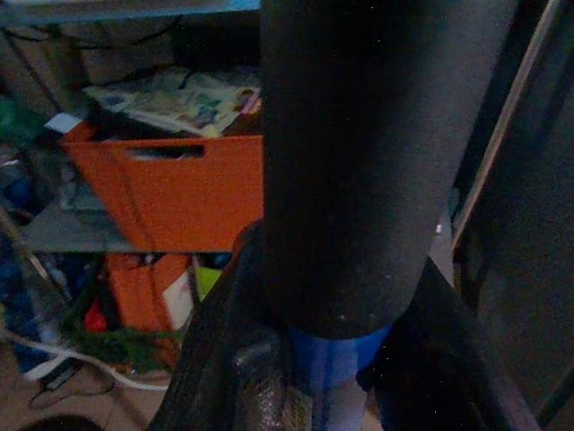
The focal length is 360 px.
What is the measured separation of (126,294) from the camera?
2.281 ft

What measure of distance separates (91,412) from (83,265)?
1.166 feet

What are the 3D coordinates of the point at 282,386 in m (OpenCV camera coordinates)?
(-0.001, 0.030, 0.063)

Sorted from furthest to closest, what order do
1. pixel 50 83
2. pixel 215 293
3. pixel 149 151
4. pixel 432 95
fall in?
pixel 50 83 > pixel 149 151 > pixel 215 293 > pixel 432 95

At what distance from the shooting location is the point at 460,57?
0.144 ft

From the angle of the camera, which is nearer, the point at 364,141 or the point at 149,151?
the point at 364,141

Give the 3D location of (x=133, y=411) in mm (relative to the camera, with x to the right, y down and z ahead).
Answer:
(-362, 471, 850)

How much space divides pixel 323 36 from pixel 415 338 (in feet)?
0.160

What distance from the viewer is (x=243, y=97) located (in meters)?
0.553

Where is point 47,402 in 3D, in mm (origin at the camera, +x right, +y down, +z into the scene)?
(-574, 459, 869)

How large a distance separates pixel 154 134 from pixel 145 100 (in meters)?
0.081

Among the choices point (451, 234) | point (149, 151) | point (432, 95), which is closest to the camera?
point (432, 95)

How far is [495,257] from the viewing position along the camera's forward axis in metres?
0.589

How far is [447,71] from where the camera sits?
4.4 cm

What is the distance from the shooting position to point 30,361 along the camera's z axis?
847 mm

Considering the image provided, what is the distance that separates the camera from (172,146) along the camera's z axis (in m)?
0.475

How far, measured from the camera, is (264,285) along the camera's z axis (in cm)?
6.5

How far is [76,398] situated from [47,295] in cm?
27.5

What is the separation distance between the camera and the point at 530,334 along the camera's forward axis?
20.12 inches

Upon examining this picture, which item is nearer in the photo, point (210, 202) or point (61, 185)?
point (210, 202)

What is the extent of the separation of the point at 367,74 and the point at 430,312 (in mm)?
41

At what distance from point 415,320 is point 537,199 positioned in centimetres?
51.3

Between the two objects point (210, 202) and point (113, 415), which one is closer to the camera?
point (210, 202)
